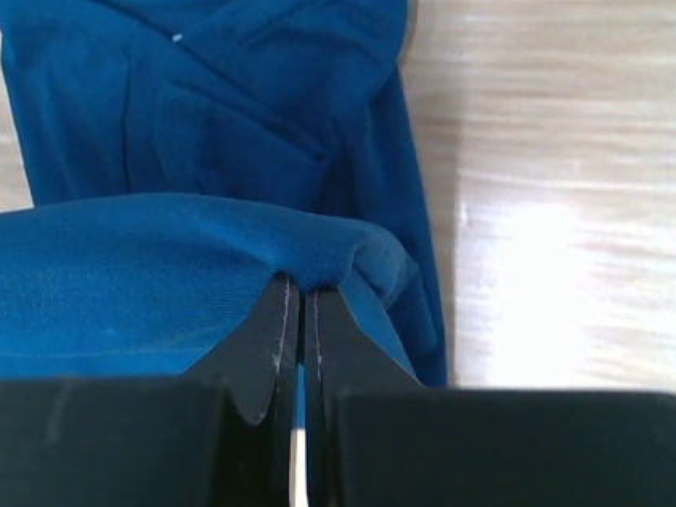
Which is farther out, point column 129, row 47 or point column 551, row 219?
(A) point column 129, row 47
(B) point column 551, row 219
(A) point column 129, row 47
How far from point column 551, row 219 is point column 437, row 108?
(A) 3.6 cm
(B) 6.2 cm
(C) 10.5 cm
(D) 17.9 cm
(B) 6.2 cm
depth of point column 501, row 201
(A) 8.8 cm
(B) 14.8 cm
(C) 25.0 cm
(C) 25.0 cm
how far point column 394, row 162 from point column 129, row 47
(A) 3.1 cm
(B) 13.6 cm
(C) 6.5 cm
(B) 13.6 cm
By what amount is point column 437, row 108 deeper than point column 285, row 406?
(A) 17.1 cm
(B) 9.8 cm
(A) 17.1 cm
